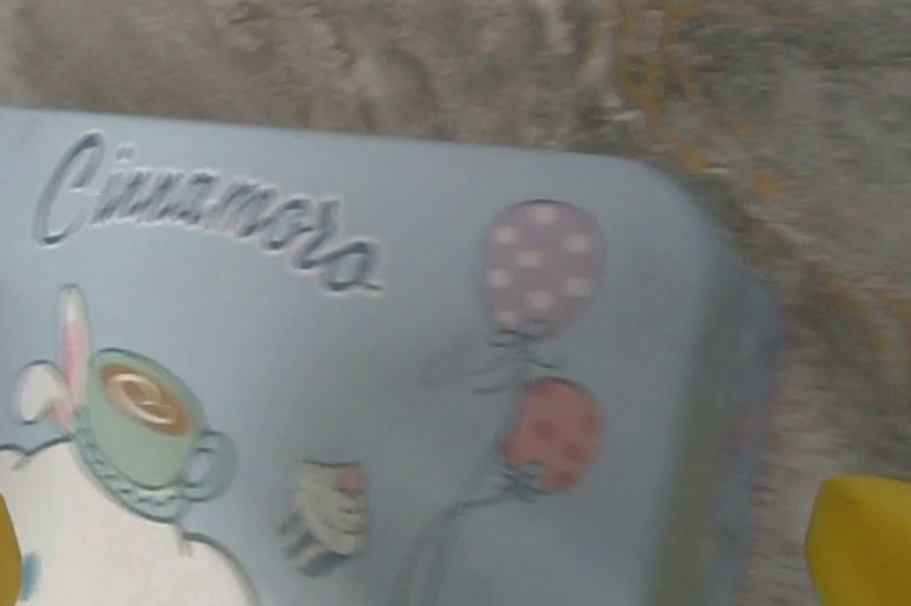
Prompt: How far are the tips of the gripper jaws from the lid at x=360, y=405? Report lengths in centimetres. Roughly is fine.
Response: 2 cm from the fingertips.

